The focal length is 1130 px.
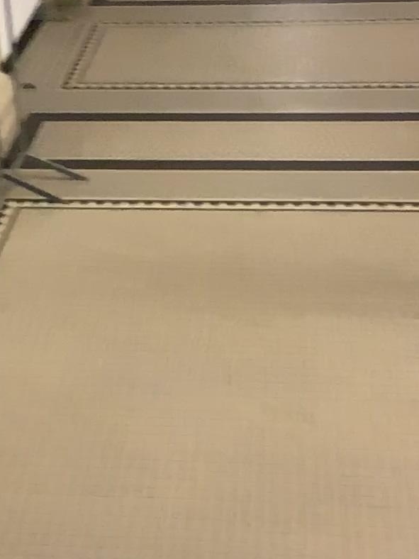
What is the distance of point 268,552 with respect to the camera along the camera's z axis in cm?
352

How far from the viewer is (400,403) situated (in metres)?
4.10

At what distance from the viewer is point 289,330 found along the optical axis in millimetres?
4526

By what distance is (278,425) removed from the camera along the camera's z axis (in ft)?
13.2

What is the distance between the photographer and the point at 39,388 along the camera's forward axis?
14.0ft

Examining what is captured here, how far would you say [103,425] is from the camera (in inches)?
160

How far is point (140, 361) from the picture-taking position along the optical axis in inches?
173
